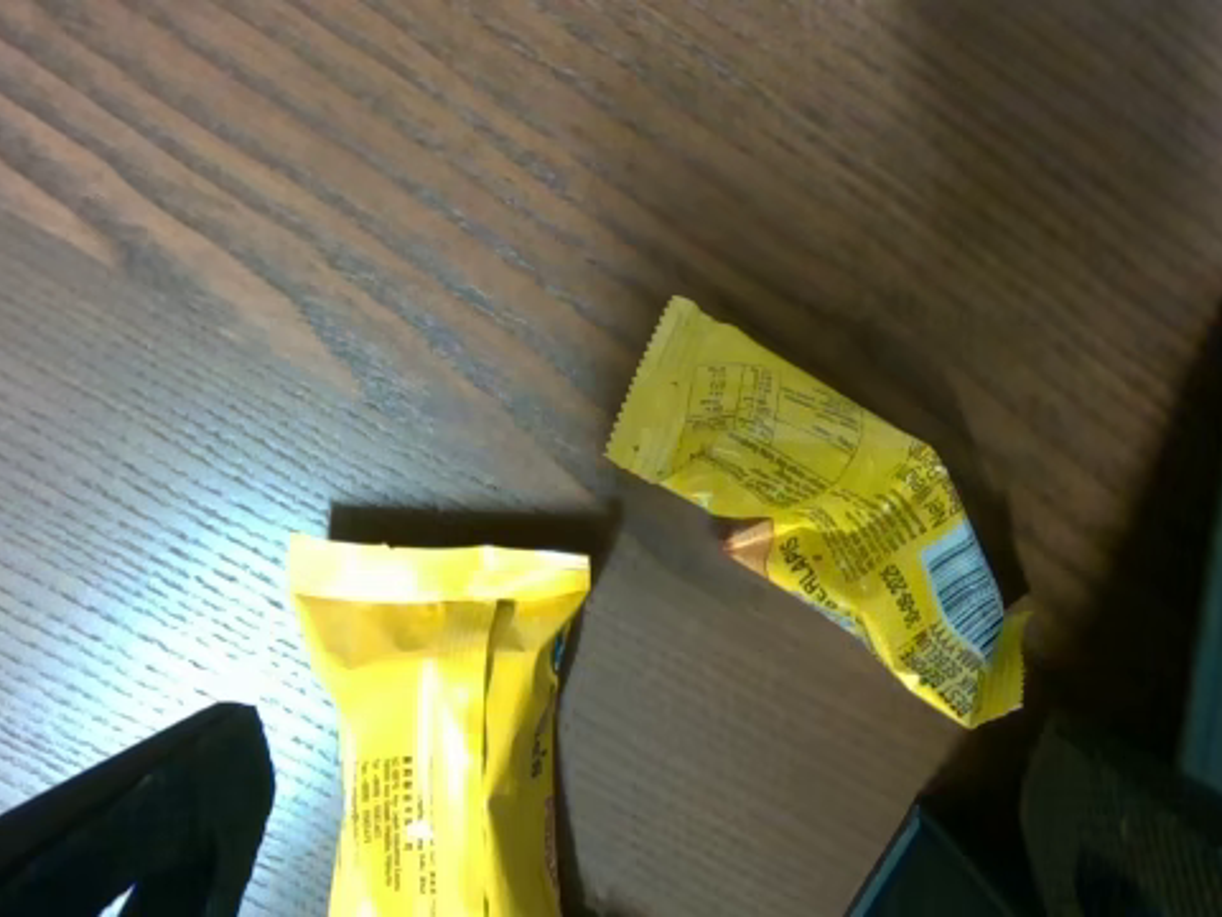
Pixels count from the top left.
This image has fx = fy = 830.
[request] How far away from the viewer does the yellow packet seen at column 742, row 434 sit in mm?
[reply] 160mm.
[request] What does the yellow packet seen at column 742, row 434 measure across in mm?
[reply] 42mm.
[request] What size is the yellow packet seen at column 742, row 434 along its longest edge in mm?
[reply] 102mm.
